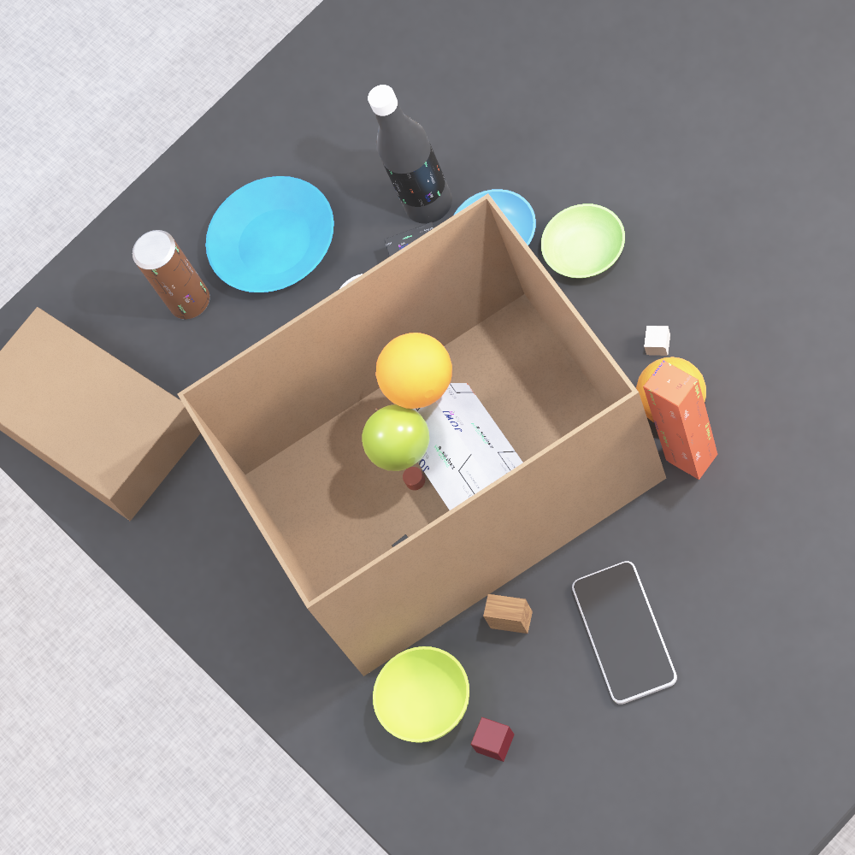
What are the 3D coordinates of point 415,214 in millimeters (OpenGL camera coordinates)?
(-14, 257, -2450)

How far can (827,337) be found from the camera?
227.9cm

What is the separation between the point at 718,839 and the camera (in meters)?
2.071

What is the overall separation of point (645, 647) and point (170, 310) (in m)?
0.734

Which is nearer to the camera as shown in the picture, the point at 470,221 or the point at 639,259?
the point at 470,221

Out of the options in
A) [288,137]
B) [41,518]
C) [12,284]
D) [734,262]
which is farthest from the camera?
[12,284]

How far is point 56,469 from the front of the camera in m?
2.439

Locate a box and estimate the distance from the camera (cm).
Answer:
[681,419], 210.4 cm

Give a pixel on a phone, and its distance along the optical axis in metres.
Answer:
(624,633), 2.179 metres

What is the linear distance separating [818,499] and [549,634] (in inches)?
12.85

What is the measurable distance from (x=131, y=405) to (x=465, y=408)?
40.4 centimetres

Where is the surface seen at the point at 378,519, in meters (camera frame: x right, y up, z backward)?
(-0.056, -0.105, -2.310)

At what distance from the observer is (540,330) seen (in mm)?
2364

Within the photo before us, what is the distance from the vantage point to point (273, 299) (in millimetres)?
2472

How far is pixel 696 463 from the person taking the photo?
7.243 feet

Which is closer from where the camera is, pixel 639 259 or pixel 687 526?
pixel 687 526

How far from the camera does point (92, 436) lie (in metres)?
2.370

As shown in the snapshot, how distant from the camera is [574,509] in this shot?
7.187 ft

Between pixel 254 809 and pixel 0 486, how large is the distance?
75.5 centimetres
